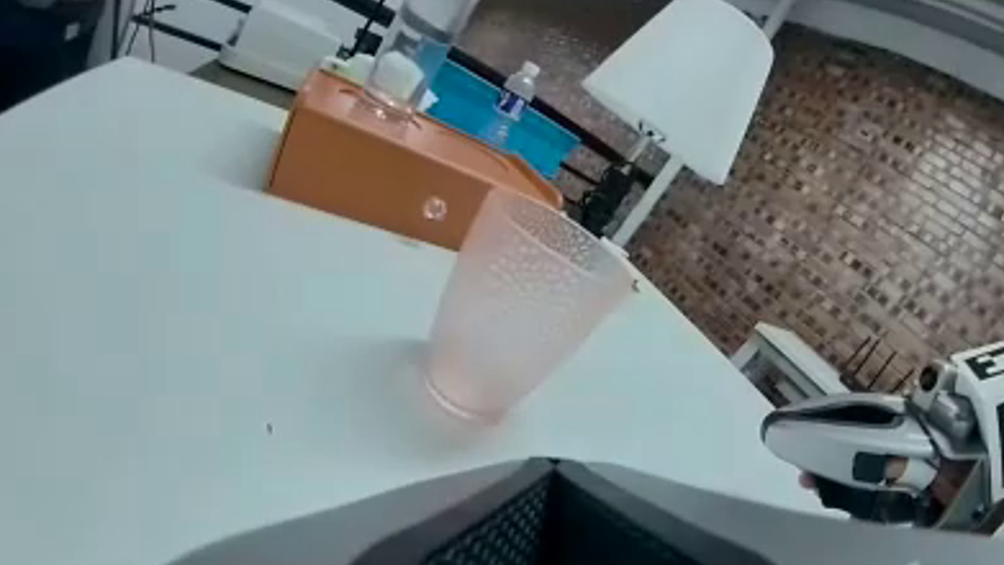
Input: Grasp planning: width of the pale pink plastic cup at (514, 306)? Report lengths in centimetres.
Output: Something like 6 cm.
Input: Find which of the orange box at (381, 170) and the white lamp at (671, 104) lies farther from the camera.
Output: The white lamp is more distant.
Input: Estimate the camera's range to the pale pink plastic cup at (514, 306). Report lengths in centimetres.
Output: About 15 cm from the camera.
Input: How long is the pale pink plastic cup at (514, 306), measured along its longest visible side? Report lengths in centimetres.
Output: Looks like 11 cm.
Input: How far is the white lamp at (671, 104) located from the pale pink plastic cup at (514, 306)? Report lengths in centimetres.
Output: About 33 cm, straight-line.
